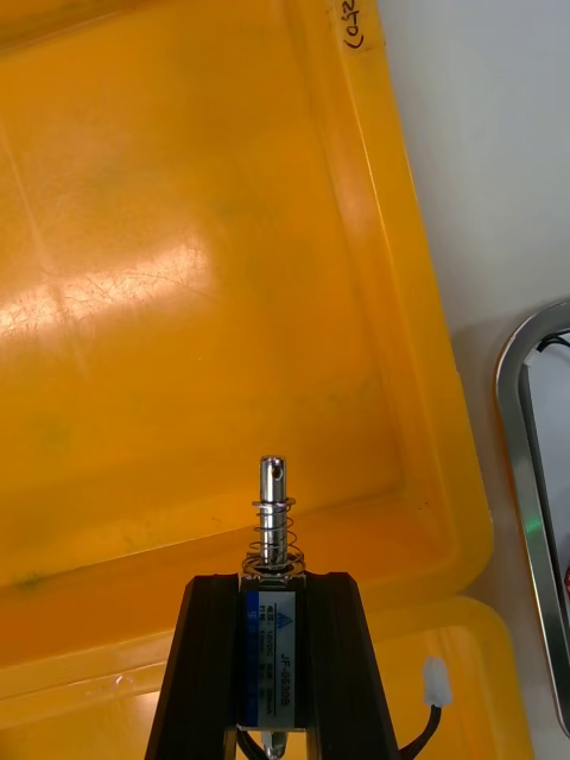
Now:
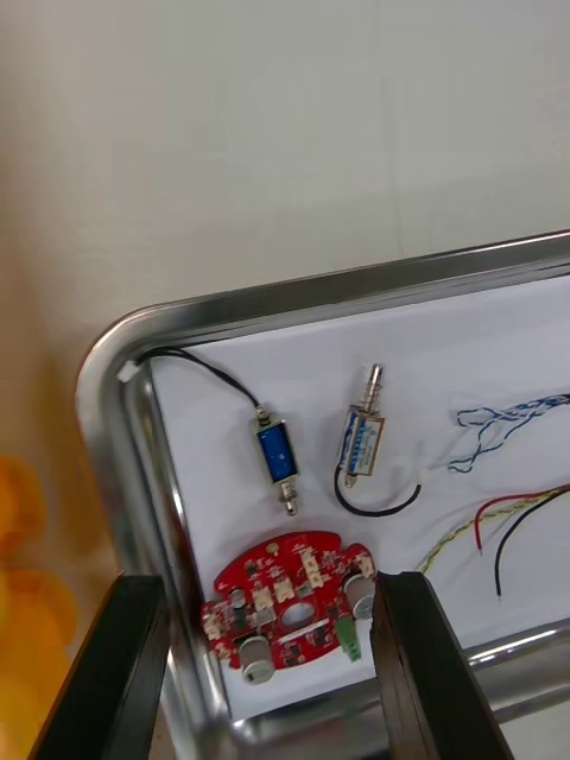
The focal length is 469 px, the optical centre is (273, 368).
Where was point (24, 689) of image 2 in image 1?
[494, 616]
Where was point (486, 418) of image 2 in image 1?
out of view
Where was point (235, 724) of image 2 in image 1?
out of view
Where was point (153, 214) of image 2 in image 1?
[526, 226]
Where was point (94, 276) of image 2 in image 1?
[476, 282]
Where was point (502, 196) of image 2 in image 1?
out of view
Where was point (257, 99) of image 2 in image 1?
out of view
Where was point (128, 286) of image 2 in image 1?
[503, 289]
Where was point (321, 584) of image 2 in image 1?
out of view
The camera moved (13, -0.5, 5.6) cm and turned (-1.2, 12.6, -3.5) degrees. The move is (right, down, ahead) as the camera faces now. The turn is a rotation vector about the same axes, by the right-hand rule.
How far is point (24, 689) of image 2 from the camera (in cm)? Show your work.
In image 1: (494, 616)
Lens distortion: small
With the camera's turn undone = (494, 616) rotated by (1.2, -12.6, 3.5) degrees = (363, 596)
Shift in x = 363 - 24 = 339 px
Pixels from centre = 363 - 273 = 90 px
Depth = (focal length × move right - pixels from centre × move ahead) / shift = (469 × 13 - 90 × 5.6) / 339 = (6097 - 504) / 339 = 5593 / 339 = 16.5 cm
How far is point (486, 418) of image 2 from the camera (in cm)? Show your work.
In image 1: out of view, so can't triangulate
Depth ≈ 24.8 cm
